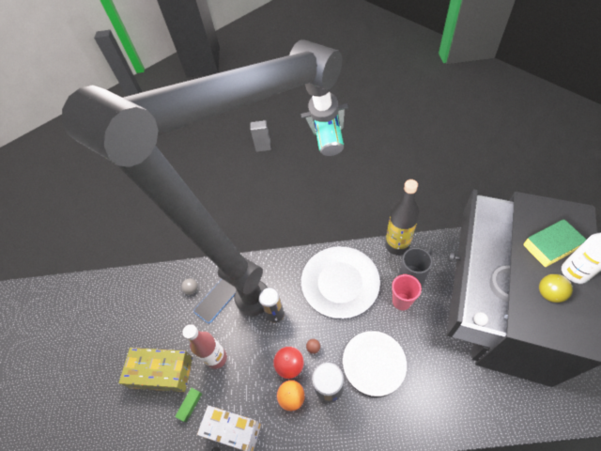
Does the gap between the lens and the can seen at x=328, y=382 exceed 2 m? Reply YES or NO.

NO

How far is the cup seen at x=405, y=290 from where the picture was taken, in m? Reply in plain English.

From the viewpoint of this photo, the cup seen at x=405, y=290 is 1.12 m away.

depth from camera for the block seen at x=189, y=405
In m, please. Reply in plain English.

From the lens, the block seen at x=189, y=405 is about 1.01 m away.

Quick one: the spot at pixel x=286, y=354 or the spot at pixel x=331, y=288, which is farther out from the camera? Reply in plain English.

For the spot at pixel x=331, y=288 versus the spot at pixel x=286, y=354, the deeper object is the spot at pixel x=331, y=288.

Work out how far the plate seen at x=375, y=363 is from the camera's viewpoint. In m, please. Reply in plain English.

The camera is separated from the plate seen at x=375, y=363 by 1.04 m.

